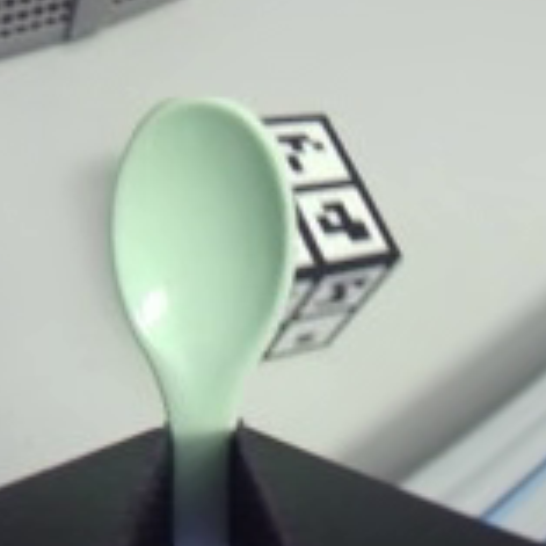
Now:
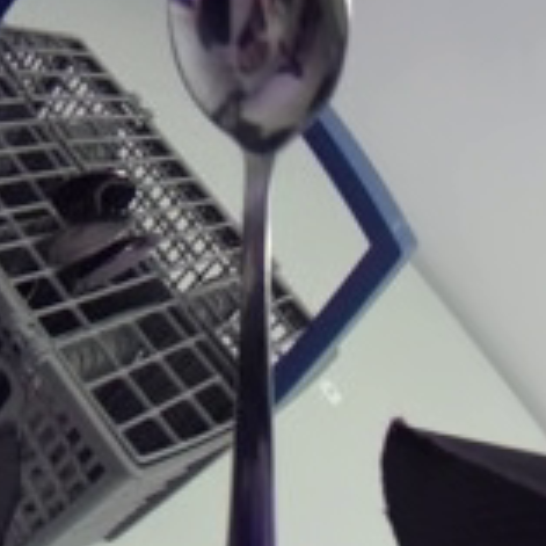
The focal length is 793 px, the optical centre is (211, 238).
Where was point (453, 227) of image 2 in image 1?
out of view
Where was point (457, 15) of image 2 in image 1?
out of view
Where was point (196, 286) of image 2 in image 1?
out of view
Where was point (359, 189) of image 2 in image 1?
out of view
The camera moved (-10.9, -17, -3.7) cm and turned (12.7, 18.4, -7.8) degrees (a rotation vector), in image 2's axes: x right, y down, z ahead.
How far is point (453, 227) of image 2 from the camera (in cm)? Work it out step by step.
In image 1: out of view, so can't triangulate
Depth by eye ≈ 76.7 cm
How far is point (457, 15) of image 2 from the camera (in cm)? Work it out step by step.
In image 1: out of view, so can't triangulate
Depth by eye ≈ 73.5 cm
